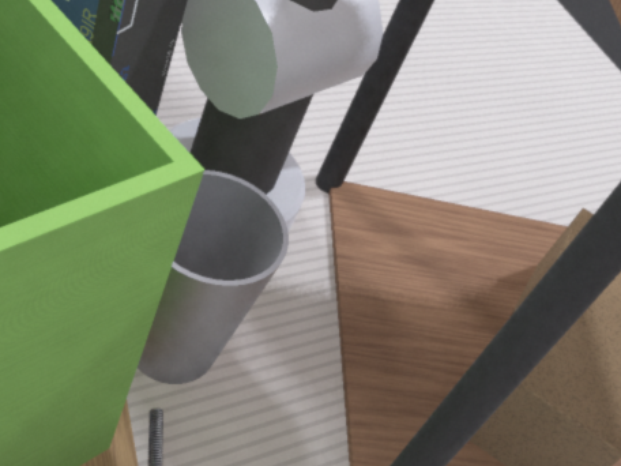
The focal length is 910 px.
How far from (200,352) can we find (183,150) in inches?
7.44

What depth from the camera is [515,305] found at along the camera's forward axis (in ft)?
2.151

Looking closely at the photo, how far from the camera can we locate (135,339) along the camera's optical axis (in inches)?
16.24

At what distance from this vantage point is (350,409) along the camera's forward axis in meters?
0.553

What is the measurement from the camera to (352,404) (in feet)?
1.823

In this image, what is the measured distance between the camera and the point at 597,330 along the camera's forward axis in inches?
22.27

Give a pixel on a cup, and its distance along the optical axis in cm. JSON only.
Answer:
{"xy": [221, 250], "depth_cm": 52.7}

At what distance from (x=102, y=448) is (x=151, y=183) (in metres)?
0.216

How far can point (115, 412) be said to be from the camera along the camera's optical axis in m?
0.462

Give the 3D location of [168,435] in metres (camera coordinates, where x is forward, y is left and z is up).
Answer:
(0.512, 0.079, -0.112)

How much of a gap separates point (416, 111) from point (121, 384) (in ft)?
1.392

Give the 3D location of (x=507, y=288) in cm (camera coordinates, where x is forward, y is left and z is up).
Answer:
(66.5, -14.5, -4.1)

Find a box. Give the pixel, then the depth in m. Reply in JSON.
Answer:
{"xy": [584, 379], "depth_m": 0.535}

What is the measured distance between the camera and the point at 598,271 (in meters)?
0.318

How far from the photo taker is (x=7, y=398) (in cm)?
36.8
